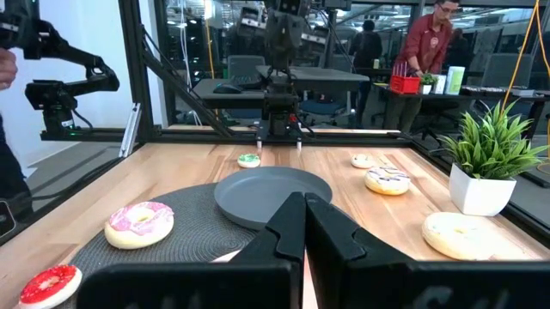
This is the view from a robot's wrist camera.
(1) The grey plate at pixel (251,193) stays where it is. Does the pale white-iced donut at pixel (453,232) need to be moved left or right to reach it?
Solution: Left
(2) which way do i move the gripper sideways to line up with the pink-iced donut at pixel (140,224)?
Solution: Left
